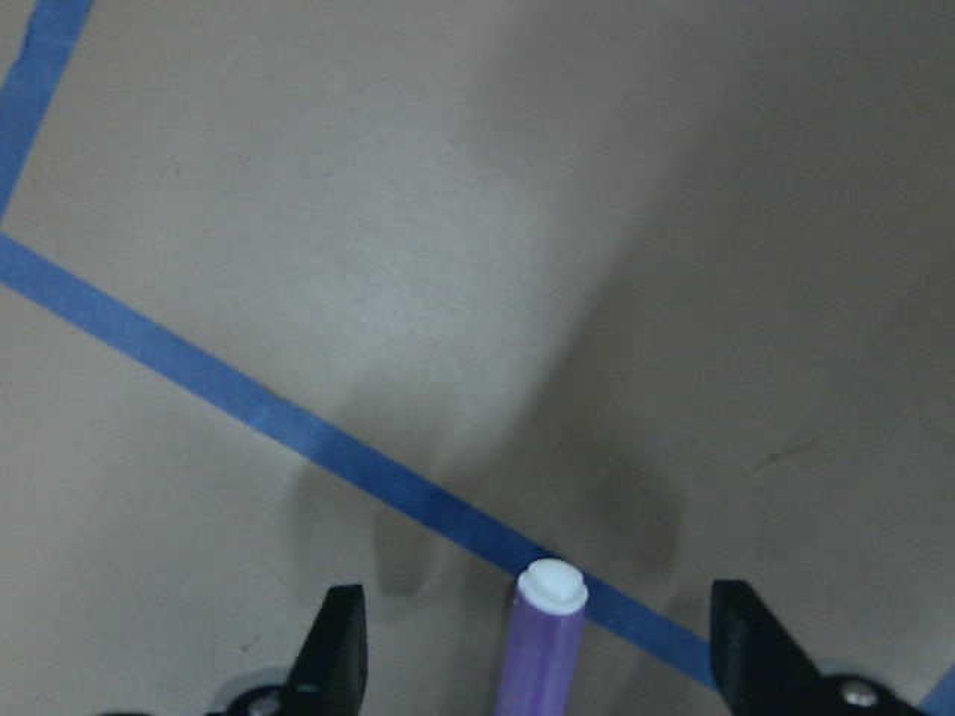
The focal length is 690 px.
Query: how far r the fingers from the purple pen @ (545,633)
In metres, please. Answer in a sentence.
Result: The purple pen @ (545,633) is located 0.012 metres from the end effector's fingertips.
